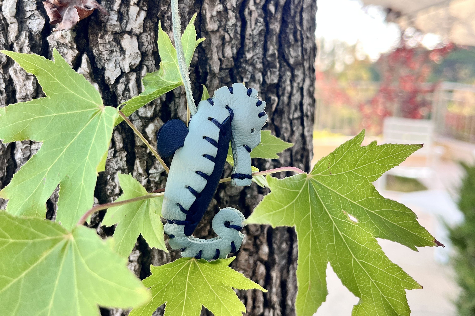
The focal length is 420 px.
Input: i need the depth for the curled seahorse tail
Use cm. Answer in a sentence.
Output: From where the picture was taken, the curled seahorse tail is about 26.1 centimetres away.
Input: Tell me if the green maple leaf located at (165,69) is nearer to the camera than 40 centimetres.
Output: Yes.
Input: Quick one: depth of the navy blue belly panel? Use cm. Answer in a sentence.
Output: Measured from the camera, the navy blue belly panel is 24.8 centimetres away.
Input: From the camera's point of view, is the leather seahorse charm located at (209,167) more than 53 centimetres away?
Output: No.
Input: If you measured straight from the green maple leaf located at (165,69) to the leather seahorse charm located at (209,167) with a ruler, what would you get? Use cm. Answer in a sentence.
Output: From the green maple leaf located at (165,69) to the leather seahorse charm located at (209,167) it is 8.1 centimetres.
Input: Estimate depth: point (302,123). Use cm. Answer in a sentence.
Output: From where the picture was taken, point (302,123) is about 39.7 centimetres away.
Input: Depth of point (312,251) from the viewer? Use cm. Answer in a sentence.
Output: The z-distance from the camera to point (312,251) is 25.3 centimetres.
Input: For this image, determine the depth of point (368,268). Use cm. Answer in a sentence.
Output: The camera is separated from point (368,268) by 25.9 centimetres.
